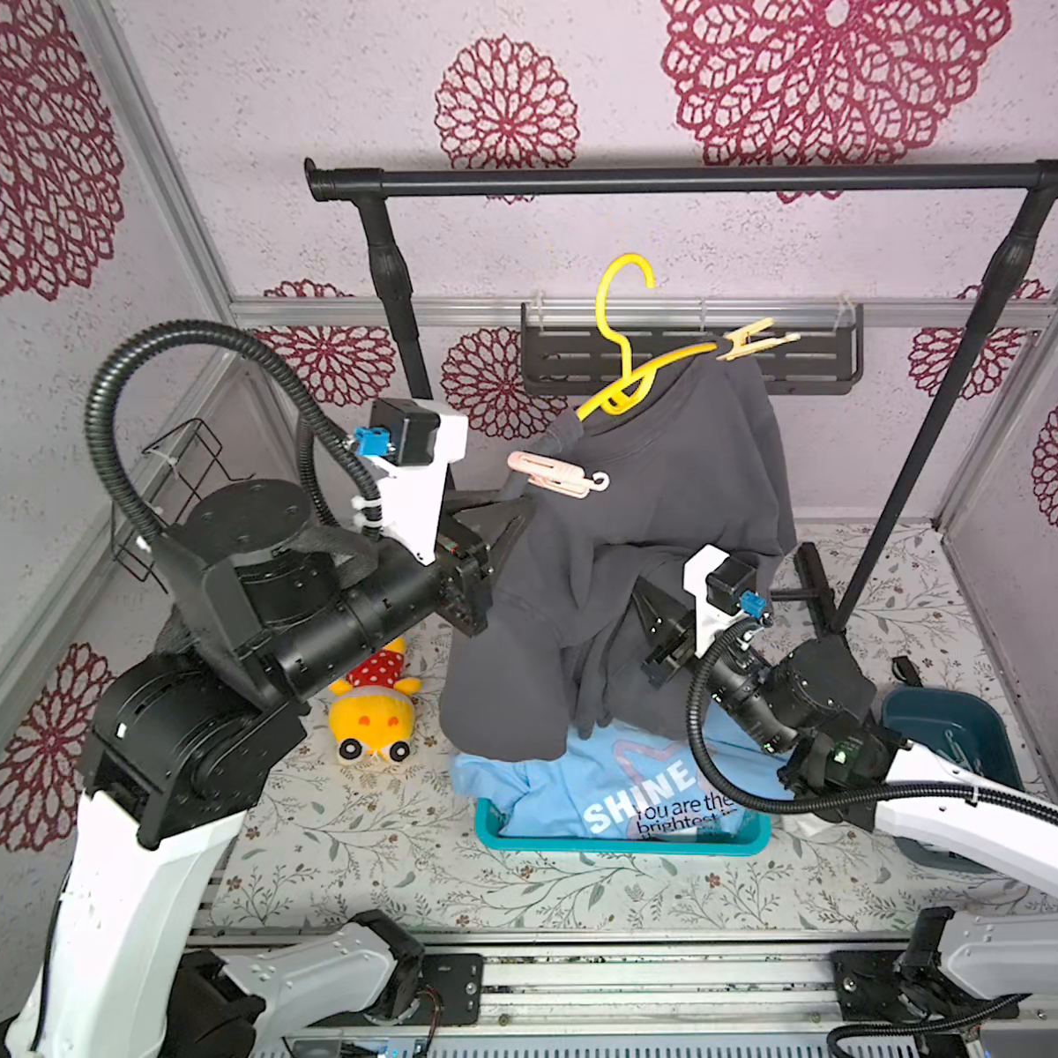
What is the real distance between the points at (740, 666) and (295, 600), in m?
0.34
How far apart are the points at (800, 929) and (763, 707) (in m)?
0.43
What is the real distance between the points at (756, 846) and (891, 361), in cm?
76.8
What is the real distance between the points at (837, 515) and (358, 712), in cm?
92.7
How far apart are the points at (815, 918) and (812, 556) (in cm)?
59.0
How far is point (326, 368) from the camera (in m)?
1.03
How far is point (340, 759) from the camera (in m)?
0.88
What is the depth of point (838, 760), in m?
0.53
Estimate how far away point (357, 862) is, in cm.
85.1
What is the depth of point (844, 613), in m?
1.01
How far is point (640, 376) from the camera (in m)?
0.52
